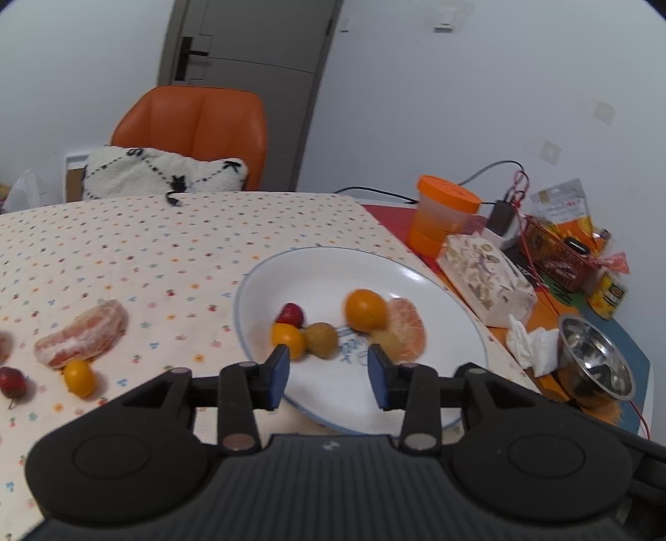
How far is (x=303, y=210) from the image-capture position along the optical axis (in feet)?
1.518

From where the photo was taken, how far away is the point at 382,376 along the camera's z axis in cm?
11.2

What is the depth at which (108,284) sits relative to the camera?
0.774 feet

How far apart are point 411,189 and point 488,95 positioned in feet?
1.481

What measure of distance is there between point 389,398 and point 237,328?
12.0 centimetres

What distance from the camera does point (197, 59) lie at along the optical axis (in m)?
1.121

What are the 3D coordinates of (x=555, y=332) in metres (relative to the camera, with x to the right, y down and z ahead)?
(0.248, 0.060, 0.274)

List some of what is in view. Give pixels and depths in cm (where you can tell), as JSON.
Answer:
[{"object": "tissue pack", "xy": [485, 277], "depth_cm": 32.9}, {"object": "white plate", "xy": [321, 275], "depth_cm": 29.6}, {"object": "kumquat", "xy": [79, 378], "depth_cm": 14.0}, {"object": "small yellow-orange fruit", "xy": [287, 339]}, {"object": "orange chair", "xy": [196, 133], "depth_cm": 76.1}, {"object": "steel bowl", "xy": [595, 366]}]

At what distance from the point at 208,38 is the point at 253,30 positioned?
0.752ft

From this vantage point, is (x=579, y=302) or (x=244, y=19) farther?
(x=244, y=19)

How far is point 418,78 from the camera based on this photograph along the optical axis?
93.6cm

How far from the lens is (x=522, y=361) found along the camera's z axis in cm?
27.4

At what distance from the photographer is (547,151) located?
610 millimetres

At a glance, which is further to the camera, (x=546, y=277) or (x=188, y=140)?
(x=188, y=140)

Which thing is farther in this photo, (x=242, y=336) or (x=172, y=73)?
(x=172, y=73)

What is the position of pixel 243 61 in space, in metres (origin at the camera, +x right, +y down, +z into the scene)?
(-0.441, -1.092, 1.237)

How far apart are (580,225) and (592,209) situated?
0.276ft

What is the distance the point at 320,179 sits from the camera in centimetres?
159.0
